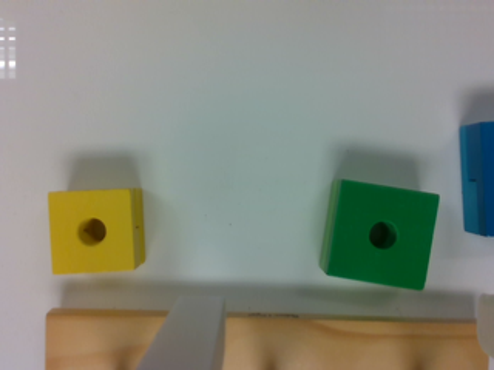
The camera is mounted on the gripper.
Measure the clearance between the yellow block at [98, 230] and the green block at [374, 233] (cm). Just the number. 11
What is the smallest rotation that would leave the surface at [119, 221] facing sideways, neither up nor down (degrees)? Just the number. 88
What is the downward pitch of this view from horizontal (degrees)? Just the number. 89
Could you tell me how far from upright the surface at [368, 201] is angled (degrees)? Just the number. 89
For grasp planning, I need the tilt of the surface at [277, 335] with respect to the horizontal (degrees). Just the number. 2
